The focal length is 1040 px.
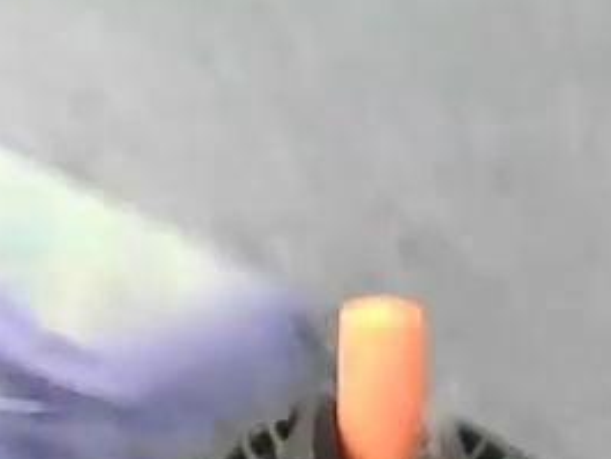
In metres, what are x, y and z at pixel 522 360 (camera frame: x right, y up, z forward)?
(0.067, -0.041, 0.318)

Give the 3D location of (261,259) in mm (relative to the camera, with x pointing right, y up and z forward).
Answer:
(-14, -10, 353)

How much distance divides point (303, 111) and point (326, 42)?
0.116 ft

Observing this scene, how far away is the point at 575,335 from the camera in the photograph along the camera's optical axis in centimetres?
32.1

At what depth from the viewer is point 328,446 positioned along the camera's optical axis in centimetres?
12.3

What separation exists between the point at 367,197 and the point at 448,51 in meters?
0.075

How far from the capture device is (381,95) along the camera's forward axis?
38.8 centimetres

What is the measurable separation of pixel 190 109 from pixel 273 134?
3.4 centimetres

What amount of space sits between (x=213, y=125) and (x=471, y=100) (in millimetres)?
95

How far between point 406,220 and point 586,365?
0.080 m

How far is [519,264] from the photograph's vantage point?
339mm

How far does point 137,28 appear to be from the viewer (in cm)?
42.2

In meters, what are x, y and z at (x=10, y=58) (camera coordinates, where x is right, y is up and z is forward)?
(-0.111, 0.065, 0.420)

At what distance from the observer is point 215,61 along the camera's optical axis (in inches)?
16.03

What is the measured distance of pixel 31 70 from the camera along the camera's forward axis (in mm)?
416

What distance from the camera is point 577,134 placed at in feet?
1.200

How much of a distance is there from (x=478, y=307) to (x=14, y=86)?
0.650ft

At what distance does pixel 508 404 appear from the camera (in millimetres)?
311
